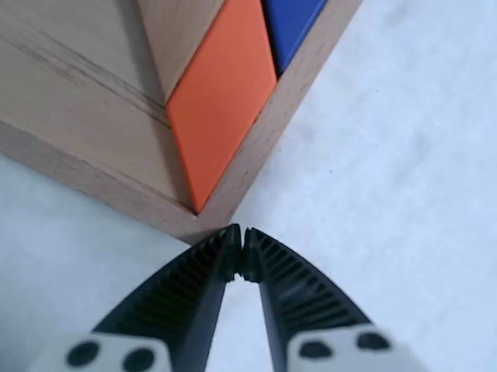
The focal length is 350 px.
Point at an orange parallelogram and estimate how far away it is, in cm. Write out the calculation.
Pixel: (221, 100)
Endpoints: (181, 79), (254, 121)
Apparent size = √((254 − 181)² + (121 − 79)²) = 84 px
Physical size ≈ 2.5 cm
Depth = focal length × physical size / apparent size = 350 × 2.5 / 84 = 10.4 cm
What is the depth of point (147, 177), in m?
0.11
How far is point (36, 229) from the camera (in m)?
0.12
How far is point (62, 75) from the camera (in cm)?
10.5
